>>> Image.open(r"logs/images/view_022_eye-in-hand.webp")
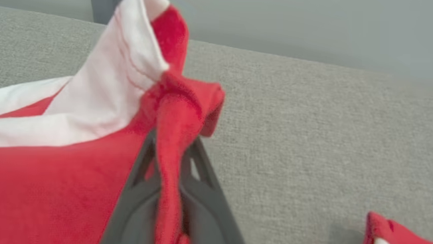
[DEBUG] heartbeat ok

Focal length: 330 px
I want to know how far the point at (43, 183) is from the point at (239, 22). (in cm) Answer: around 48.1 cm
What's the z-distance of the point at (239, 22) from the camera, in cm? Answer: around 56.5 cm
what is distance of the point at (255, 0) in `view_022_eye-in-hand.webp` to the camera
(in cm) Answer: around 52.8 cm
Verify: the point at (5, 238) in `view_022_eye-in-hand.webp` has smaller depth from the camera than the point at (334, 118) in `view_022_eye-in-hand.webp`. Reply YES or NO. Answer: YES
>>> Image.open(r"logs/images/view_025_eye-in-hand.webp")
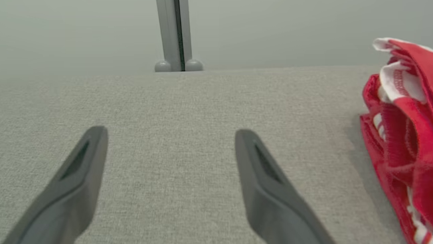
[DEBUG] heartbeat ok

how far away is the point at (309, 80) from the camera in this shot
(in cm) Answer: around 41.6 cm
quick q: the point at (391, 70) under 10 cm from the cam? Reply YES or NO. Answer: NO
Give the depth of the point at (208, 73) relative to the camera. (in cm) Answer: around 45.0 cm
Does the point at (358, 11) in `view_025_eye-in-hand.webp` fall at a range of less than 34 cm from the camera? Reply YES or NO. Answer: NO
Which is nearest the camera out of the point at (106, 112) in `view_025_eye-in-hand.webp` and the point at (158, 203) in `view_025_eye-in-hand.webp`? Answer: the point at (158, 203) in `view_025_eye-in-hand.webp`
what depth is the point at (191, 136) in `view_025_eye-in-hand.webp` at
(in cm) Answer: around 31.6 cm
